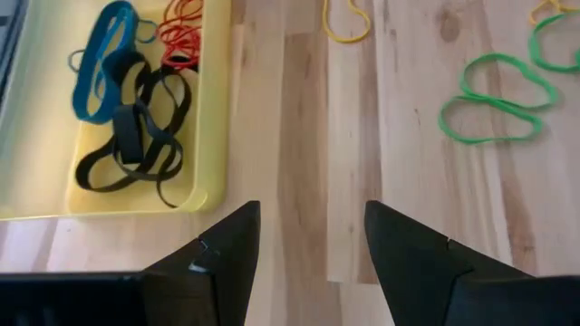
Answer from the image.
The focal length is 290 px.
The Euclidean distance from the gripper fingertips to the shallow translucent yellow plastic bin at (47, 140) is 307 millimeters.
